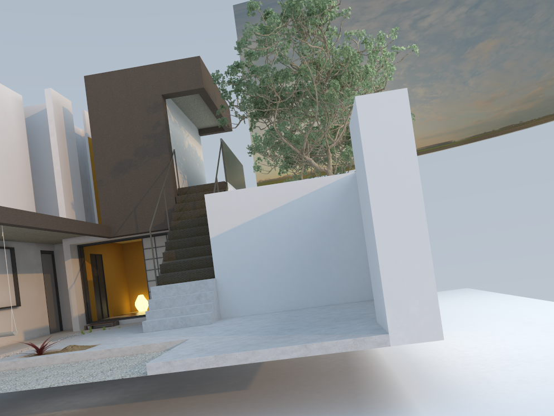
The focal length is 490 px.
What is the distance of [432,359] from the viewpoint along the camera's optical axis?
6.56 metres

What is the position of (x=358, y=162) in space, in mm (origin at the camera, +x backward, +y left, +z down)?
(-5234, -852, -470)

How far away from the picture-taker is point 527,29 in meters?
18.9

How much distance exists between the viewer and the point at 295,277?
8.60 meters

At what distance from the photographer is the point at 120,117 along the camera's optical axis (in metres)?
11.5

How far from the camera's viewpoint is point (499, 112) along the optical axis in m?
19.5

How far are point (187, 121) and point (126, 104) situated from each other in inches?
92.2

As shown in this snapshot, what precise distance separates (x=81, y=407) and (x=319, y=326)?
3466 millimetres

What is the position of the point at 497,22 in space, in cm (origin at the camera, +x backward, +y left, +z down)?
(-1970, -845, -709)

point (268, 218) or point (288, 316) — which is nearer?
point (288, 316)

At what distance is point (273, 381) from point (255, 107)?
20.6ft

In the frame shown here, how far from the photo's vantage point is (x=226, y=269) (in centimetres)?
873

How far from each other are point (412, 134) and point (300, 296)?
4560 millimetres

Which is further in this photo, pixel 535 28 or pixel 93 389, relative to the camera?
pixel 535 28

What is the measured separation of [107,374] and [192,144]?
9.46 meters

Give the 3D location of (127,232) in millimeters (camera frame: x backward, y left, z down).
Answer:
(-11169, 3373, 547)

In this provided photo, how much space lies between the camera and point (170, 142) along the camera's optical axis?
11618 millimetres

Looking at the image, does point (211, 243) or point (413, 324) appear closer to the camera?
point (413, 324)

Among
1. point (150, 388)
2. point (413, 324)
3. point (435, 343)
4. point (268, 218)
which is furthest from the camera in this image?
point (268, 218)

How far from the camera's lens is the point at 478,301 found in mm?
12503

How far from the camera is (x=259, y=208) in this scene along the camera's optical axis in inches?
346

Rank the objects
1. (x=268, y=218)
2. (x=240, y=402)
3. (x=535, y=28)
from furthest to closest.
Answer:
(x=535, y=28), (x=268, y=218), (x=240, y=402)

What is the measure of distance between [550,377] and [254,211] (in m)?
5.28
